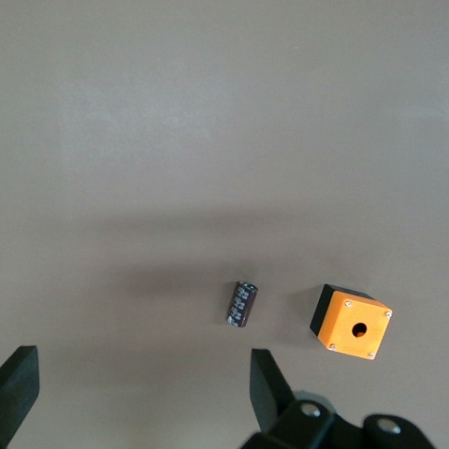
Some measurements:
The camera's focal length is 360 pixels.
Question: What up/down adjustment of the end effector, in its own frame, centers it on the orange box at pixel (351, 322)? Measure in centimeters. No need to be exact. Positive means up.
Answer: -11

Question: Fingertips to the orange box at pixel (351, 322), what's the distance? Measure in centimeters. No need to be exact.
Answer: 43

